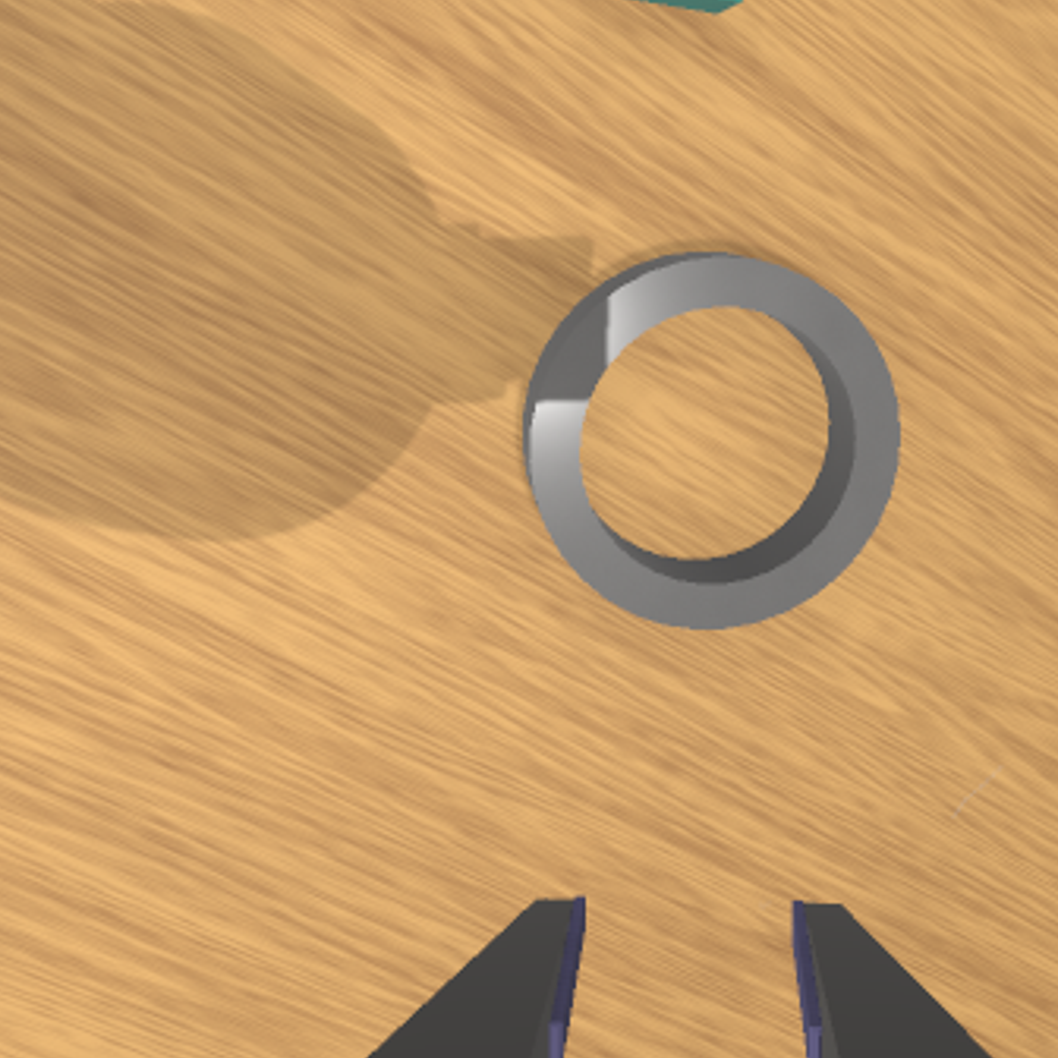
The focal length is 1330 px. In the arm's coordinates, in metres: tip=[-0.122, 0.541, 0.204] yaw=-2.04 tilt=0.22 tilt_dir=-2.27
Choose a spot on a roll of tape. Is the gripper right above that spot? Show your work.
Roll of tape: pixel (823, 511)
Where the gripper would land: (515, 459)
Error right in the image ≈ 0.085 m
Error up in the image ≈ -0.013 m
Image right, in the arm's axes = (cos(yaw), sin(yaw)) = (cos(-2.04), sin(-2.04)) = (-0.452, -0.892)
Image up, in the arm's axes = (-sin(yaw), cos(yaw)) = (0.892, -0.452)
Move = error right × image right + error up × image up = 0.085 × (-0.452, -0.892) + (-0.013) × (0.892, -0.452) = (-0.050, -0.070) m
Target = tip + move = (-0.122, 0.541) + (-0.050, -0.070) = (-0.172, 0.471) m
Length of the move = √((-0.050)² + (-0.070)²) = 0.086 m
Lined up (within 0.02 m)? 0.086 ≥ 0.02, so no
